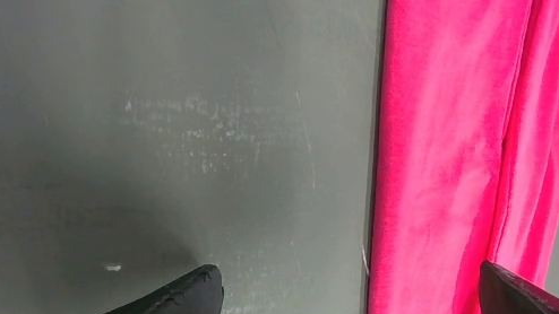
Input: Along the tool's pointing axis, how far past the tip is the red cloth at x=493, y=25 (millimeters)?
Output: Roughly 142mm
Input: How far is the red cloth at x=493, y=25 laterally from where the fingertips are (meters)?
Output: Right 0.075m
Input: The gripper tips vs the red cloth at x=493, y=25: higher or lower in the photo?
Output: Lower
